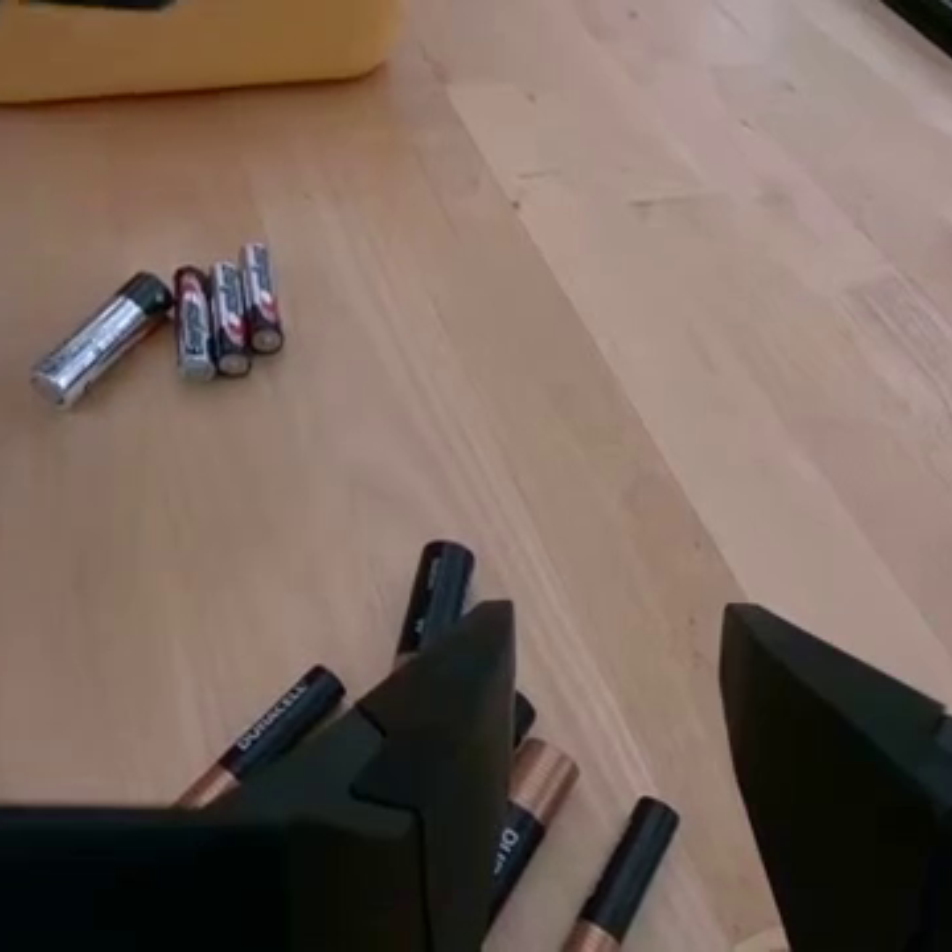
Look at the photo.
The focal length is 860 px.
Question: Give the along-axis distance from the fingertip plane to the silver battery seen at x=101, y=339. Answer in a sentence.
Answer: Along the gripper's pointing direction, the silver battery seen at x=101, y=339 lies ahead of the fingertips by 5.9 in.

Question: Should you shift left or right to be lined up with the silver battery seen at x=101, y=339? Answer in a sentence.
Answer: The side of the gripper that the silver battery seen at x=101, y=339 is on is the left.

